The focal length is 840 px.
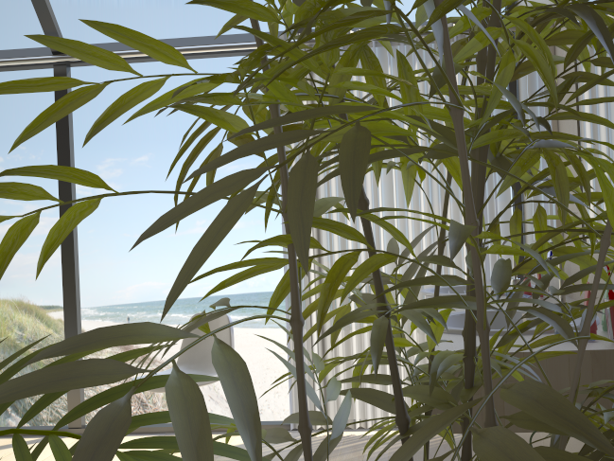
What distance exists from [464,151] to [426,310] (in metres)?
0.19

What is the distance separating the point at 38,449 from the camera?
2.90ft

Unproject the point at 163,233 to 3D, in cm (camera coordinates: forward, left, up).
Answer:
(1480, 252, -5)

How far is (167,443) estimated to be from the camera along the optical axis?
2.50ft

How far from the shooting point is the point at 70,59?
455 centimetres

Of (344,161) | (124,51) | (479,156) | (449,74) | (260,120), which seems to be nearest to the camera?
(344,161)

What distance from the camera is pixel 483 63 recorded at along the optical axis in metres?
0.78

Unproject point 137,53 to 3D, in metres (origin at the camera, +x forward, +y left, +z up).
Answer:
(4.49, 0.90, 0.94)

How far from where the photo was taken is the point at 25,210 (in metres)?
14.1

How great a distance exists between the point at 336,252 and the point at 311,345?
3700mm

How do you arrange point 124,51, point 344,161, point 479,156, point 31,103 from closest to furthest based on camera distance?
point 344,161
point 479,156
point 124,51
point 31,103

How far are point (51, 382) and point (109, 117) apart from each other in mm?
366

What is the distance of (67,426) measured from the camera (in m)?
4.74

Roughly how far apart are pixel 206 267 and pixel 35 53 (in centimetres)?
1032

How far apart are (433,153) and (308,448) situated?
271mm

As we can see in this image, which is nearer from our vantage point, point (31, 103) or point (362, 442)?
point (362, 442)

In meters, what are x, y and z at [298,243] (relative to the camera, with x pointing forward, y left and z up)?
(0.44, 0.00, -0.01)

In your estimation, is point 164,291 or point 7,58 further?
point 164,291

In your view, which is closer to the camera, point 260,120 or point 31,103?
point 260,120

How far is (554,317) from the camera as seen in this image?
63 centimetres

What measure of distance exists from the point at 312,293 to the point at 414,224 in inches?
134

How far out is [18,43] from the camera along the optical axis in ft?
46.3

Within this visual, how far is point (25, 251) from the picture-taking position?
14093mm
